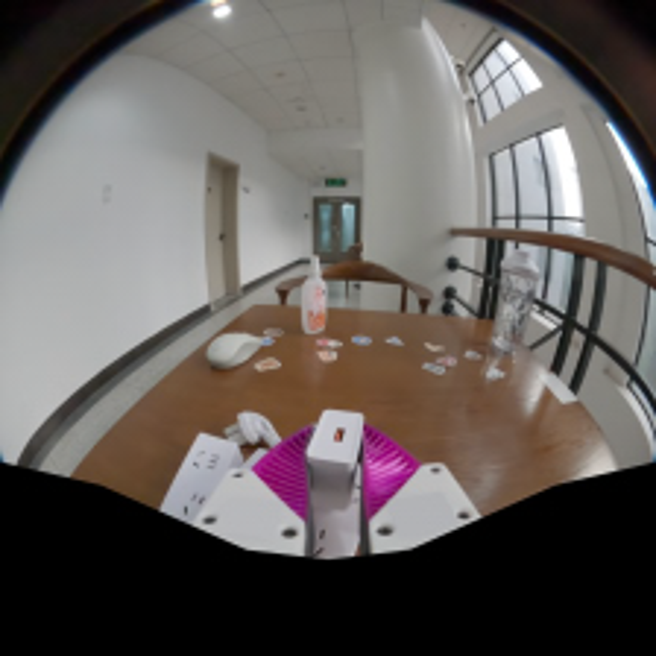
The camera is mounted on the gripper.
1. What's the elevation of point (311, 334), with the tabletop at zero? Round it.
It's 0.00 meters up.
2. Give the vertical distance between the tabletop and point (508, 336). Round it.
Its height is 0.04 meters.
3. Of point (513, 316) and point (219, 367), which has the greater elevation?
It's point (513, 316).
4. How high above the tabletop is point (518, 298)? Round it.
Its height is 0.12 meters.
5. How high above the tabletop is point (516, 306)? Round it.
It's 0.10 meters up.
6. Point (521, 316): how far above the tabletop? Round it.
Its height is 0.08 meters.
